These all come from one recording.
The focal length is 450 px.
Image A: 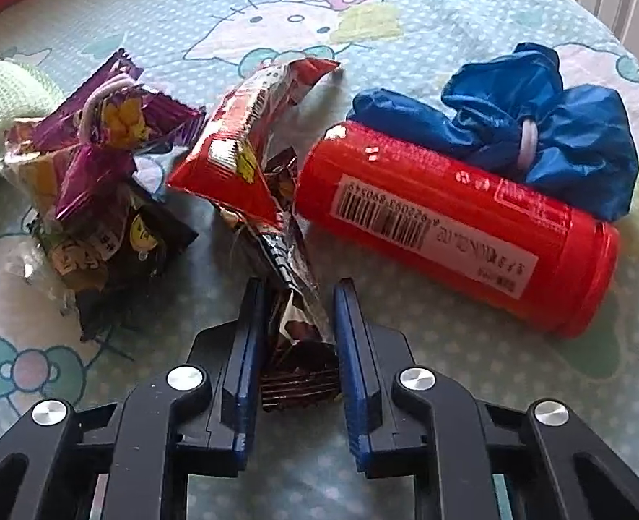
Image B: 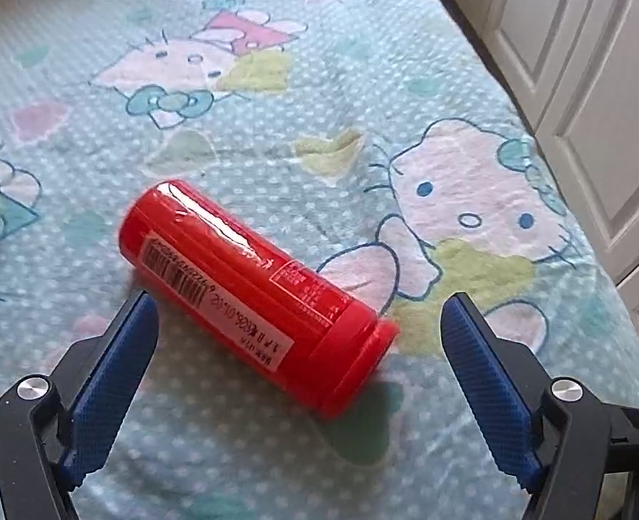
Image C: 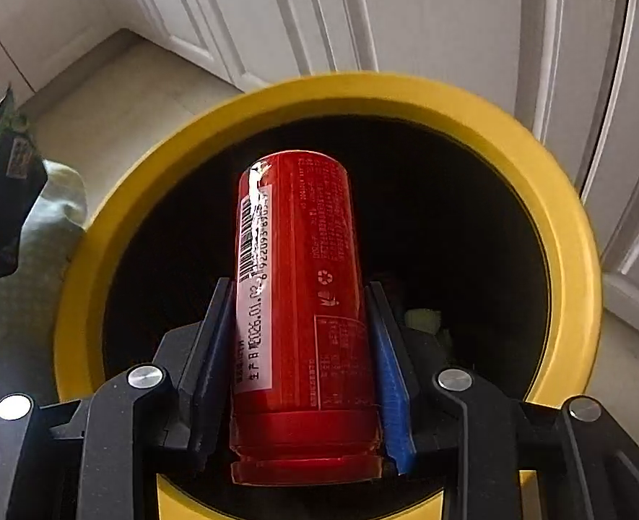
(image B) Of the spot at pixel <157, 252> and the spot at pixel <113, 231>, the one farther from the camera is the spot at pixel <113, 231>.
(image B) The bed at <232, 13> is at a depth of 24cm.
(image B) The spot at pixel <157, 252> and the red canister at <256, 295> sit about 4cm from each other.
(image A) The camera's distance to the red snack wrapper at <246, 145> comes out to 12cm.
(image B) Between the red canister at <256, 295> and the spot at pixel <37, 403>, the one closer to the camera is the spot at pixel <37, 403>.
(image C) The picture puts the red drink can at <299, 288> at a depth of 10cm.
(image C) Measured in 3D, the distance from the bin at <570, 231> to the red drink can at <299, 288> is 14cm.
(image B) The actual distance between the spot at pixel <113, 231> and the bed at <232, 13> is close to 17cm.
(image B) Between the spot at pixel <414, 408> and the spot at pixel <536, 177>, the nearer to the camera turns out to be the spot at pixel <414, 408>.
